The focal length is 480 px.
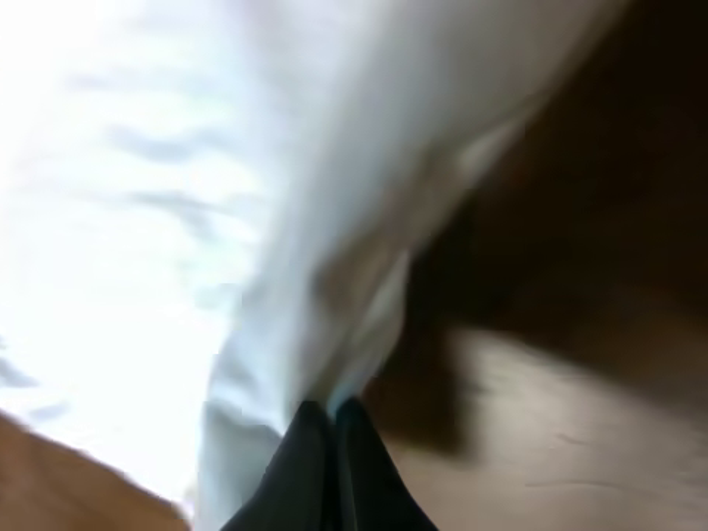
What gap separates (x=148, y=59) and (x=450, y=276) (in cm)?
11.4

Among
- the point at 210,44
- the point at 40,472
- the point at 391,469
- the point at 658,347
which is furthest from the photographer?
the point at 40,472

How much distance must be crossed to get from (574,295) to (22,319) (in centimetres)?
25.0

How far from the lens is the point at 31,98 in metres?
0.184

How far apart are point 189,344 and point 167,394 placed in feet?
0.098

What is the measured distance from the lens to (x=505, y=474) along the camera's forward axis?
4.60 inches

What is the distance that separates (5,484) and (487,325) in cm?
36.0

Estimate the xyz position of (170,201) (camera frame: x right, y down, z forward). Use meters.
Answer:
(-0.061, -0.021, 0.155)

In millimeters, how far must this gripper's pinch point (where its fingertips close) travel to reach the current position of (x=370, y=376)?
37

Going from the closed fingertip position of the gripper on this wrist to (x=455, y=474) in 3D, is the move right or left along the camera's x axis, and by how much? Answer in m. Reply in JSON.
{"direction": "right", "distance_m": 0.030}

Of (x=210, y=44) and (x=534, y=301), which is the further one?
(x=210, y=44)

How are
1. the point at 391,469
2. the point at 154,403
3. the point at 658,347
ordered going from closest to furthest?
the point at 391,469, the point at 658,347, the point at 154,403

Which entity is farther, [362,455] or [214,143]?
[214,143]

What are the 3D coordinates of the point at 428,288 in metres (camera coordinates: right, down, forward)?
(0.018, 0.005, 0.116)

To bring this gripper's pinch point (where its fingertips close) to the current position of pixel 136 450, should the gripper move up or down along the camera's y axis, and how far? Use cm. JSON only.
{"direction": "down", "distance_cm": 4.8}

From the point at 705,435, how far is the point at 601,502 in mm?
27

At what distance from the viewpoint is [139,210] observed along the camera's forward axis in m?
0.164

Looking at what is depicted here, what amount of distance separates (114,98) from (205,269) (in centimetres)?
6.6

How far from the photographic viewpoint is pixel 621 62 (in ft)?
0.284

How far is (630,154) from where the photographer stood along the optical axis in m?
0.089

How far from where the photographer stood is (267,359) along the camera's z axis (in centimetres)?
14.7

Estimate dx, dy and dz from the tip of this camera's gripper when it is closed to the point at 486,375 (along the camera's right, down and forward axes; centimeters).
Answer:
(3.5, -0.9, 1.8)

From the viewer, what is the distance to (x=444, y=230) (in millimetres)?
110

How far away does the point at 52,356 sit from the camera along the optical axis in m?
0.225

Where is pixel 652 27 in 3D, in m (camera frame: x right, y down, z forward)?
(0.051, -0.041, 0.083)

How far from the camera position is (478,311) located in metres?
0.111

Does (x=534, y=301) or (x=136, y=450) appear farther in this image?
(x=136, y=450)
